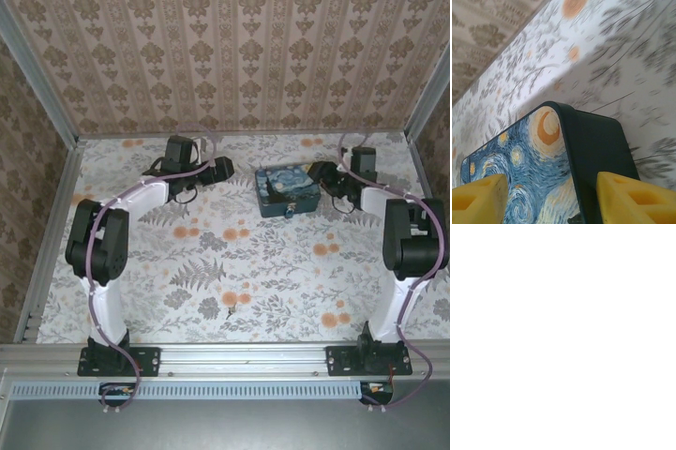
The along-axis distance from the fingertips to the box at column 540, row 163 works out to 1.8 centimeters.
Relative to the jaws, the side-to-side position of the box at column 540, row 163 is 0.7 centimeters to the left.
